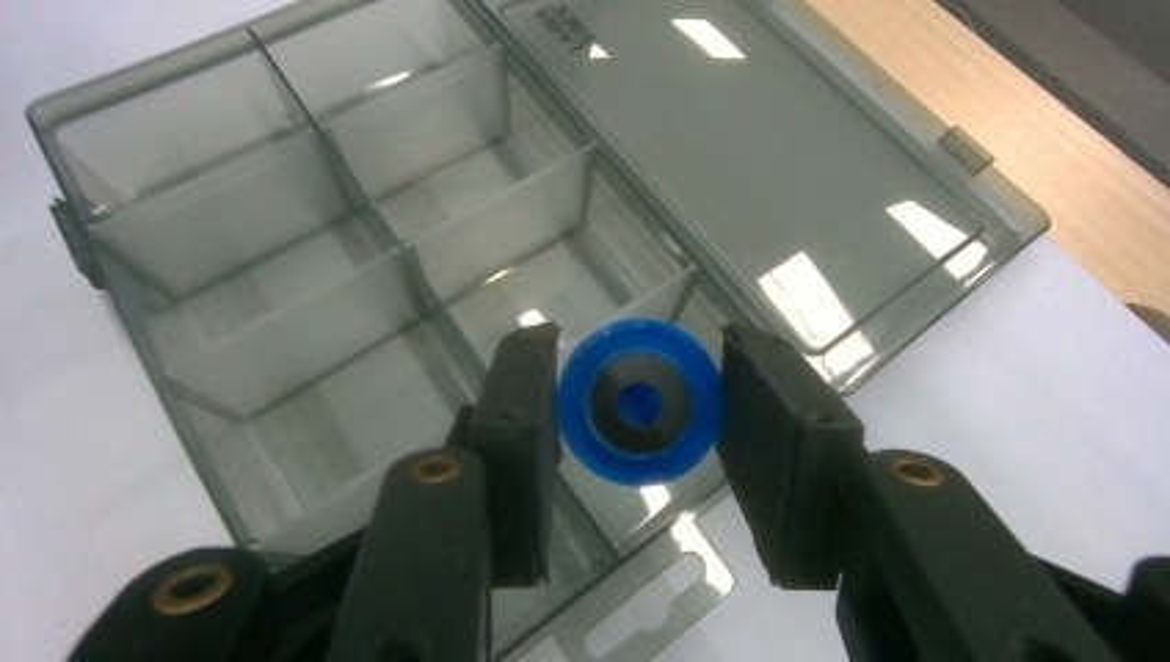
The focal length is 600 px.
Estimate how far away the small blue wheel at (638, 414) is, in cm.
8.8
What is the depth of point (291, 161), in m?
0.17
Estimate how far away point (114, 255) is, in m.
0.16
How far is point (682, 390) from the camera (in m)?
0.09
